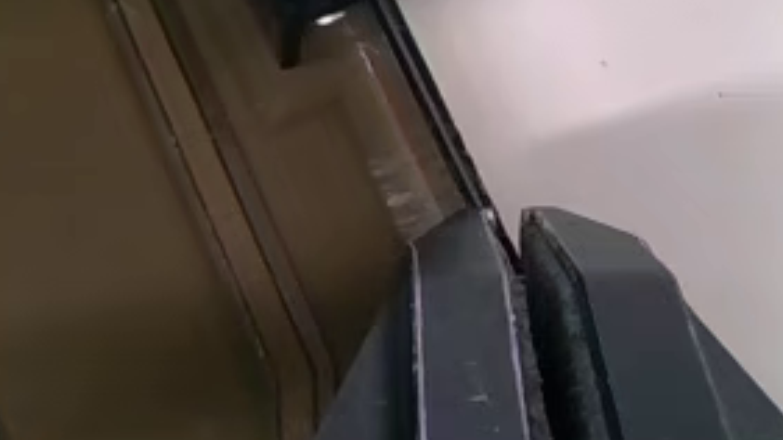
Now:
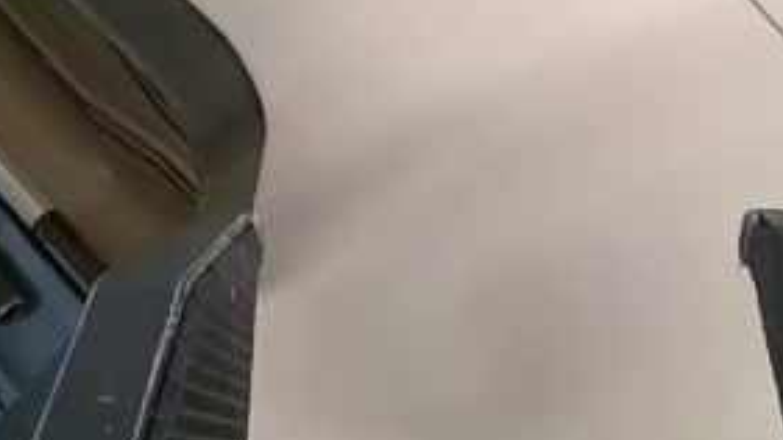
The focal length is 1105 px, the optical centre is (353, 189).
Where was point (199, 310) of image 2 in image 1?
on the gripper
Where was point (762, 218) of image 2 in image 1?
on the gripper
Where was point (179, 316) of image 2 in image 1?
on the gripper
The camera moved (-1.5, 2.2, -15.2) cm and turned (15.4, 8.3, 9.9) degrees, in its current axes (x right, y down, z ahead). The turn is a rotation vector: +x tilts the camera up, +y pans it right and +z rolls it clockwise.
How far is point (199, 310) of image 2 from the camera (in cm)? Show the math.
Match in image 1: it moves with the camera, so can't triangulate
Depth by eye: about 7.9 cm
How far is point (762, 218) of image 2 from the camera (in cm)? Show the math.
Match in image 1: it moves with the camera, so can't triangulate
Depth by eye: about 10.2 cm
